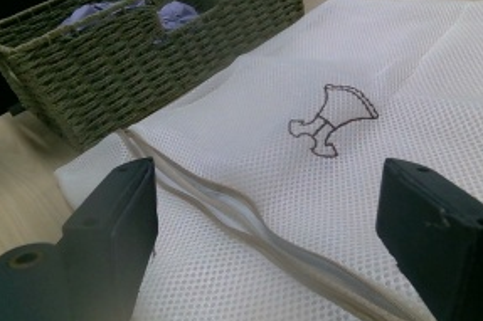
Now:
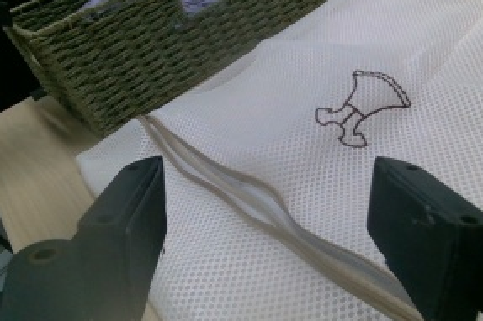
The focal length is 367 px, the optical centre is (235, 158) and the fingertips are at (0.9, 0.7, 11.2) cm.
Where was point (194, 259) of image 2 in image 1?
[172, 268]
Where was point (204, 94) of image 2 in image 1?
[182, 108]
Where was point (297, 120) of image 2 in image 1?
[271, 132]
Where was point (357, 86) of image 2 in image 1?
[328, 99]
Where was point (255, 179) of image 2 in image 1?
[231, 189]
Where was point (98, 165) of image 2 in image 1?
[77, 179]
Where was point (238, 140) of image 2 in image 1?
[214, 152]
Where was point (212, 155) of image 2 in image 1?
[190, 167]
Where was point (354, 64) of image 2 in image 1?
[325, 78]
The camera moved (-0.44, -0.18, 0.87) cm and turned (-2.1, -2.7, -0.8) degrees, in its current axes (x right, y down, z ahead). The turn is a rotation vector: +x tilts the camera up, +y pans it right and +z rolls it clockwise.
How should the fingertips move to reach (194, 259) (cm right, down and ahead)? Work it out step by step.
In image 1: (172, 268)
Lens distortion: small
Without the rotation = (172, 268) rotated by (2.1, 2.7, 0.8) degrees = (189, 252)
Shift in y = 252 - 259 = -7 px, too small to triangulate
Depth by eye ≈ 22.5 cm
Right of the camera = (x - centre x) · depth / focal length = (194 - 235) · 22.5 / 367 = -2.5 cm
Down from the camera = (y - centre y) · depth / focal length = (259 - 158) · 22.5 / 367 = 6.2 cm
From the fingertips = (right, down, depth) - fingertips = (-2.5, 6.2, 22.5) - (0.9, 0.7, 11.2) = (-3.4, 5.5, 11.3) cm
Is that point where the fingertips would close? no
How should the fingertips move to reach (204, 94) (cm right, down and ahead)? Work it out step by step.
In image 1: (182, 108)
Lens distortion: small
Without the rotation = (182, 108) rotated by (2.1, 2.7, 0.8) degrees = (200, 94)
Shift in x = 200 - 204 = -4 px, too small to triangulate
Depth by eye ≈ 36.7 cm
Right of the camera = (x - centre x) · depth / focal length = (204 - 235) · 36.7 / 367 = -3.1 cm
Down from the camera = (y - centre y) · depth / focal length = (94 - 158) · 36.7 / 367 = -6.4 cm
From the fingertips = (right, down, depth) - fingertips = (-3.1, -6.4, 36.7) - (0.9, 0.7, 11.2) = (-4.0, -7.1, 25.5) cm
Is that point where the fingertips would close? no
